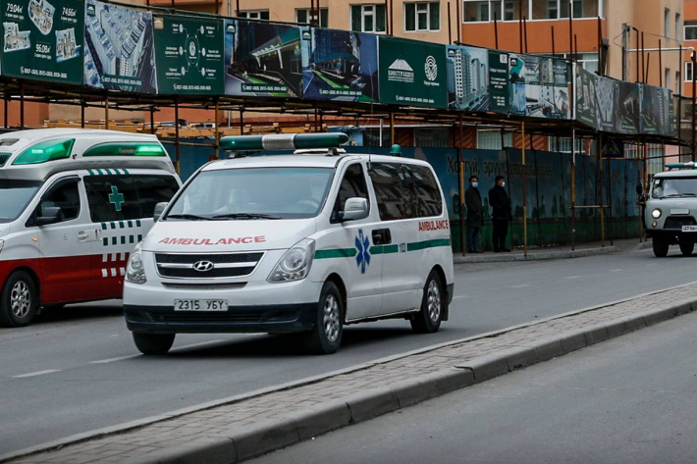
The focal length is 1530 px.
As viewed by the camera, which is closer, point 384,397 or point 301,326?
point 384,397

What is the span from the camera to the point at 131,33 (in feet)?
84.6

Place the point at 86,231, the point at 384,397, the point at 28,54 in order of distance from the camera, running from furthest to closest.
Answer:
the point at 28,54 → the point at 86,231 → the point at 384,397

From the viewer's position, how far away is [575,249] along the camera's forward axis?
4113cm

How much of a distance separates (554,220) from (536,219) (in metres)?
1.54

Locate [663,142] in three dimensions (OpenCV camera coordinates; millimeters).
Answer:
(10665, -3039, 52486)

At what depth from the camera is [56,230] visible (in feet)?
60.4

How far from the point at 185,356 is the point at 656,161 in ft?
191

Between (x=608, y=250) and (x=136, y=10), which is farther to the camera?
(x=608, y=250)

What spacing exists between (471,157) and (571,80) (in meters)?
3.61

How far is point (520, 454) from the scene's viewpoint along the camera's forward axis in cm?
862

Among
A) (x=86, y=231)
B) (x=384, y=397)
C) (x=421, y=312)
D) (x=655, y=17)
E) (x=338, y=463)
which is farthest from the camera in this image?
(x=655, y=17)

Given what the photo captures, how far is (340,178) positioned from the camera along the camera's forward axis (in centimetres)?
1464

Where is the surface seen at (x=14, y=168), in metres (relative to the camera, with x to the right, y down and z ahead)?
(-4.12, -0.78, 18.64)

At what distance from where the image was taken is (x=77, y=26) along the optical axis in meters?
24.5

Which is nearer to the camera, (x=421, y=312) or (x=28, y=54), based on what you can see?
(x=421, y=312)

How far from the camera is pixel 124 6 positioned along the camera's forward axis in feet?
83.8

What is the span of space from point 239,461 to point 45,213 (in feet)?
34.8

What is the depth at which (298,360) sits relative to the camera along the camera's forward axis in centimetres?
1346

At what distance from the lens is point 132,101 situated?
28.0 metres

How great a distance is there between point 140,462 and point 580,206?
117ft

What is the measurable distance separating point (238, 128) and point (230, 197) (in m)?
35.2

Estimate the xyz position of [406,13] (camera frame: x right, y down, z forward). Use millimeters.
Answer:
(2542, -9537, 66627)
